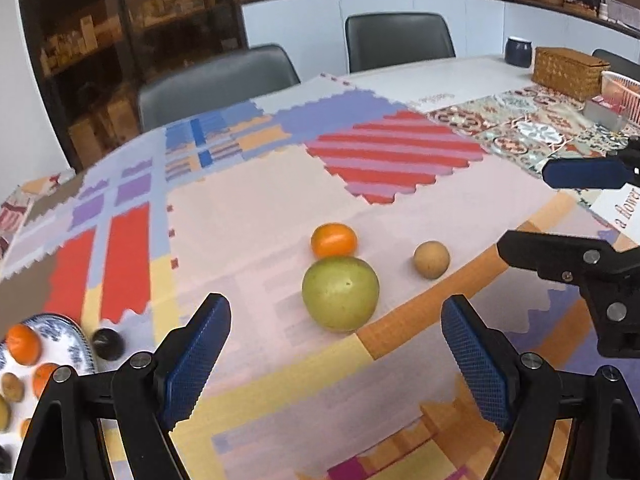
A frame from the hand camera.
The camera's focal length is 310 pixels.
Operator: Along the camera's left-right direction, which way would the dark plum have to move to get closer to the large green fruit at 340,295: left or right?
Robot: right
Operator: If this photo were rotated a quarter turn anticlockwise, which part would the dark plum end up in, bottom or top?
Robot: bottom
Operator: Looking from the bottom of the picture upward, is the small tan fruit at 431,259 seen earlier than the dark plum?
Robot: no
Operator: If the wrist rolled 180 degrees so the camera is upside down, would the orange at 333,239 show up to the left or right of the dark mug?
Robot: right
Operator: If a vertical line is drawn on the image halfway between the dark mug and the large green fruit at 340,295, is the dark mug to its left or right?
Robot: right
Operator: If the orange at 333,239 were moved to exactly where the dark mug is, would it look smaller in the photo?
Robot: yes
